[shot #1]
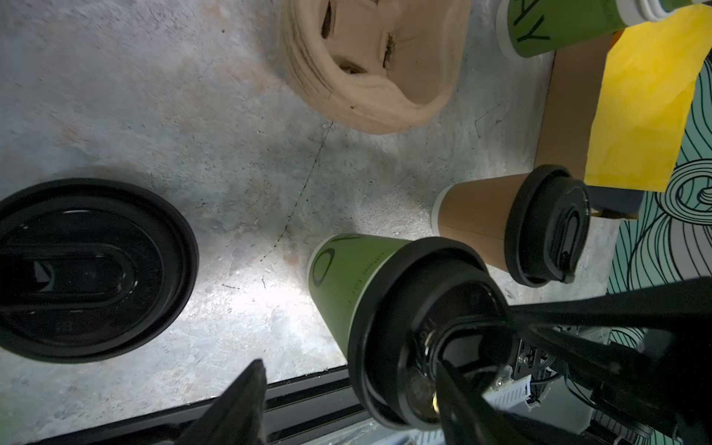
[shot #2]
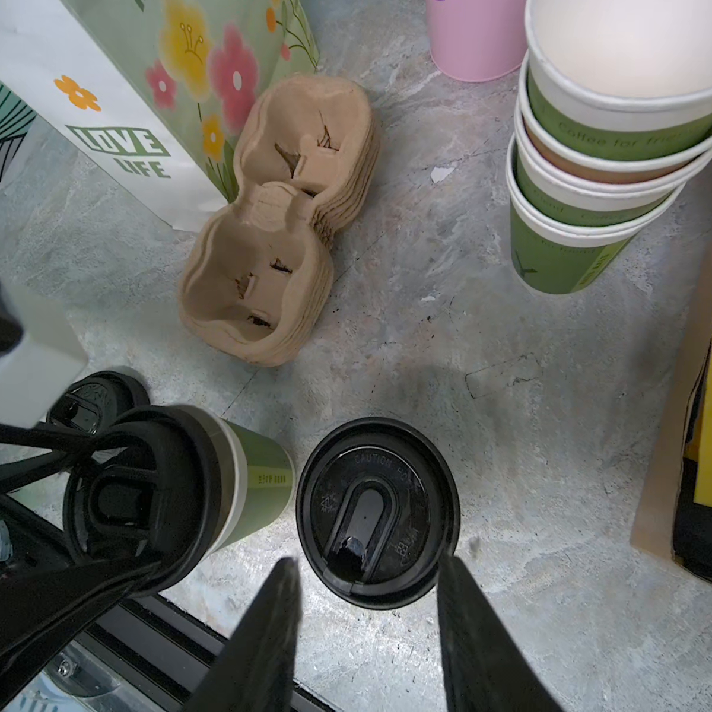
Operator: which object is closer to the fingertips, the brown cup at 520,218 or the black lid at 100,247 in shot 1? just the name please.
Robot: The black lid.
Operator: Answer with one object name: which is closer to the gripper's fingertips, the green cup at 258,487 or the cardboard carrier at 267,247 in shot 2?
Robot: The green cup.
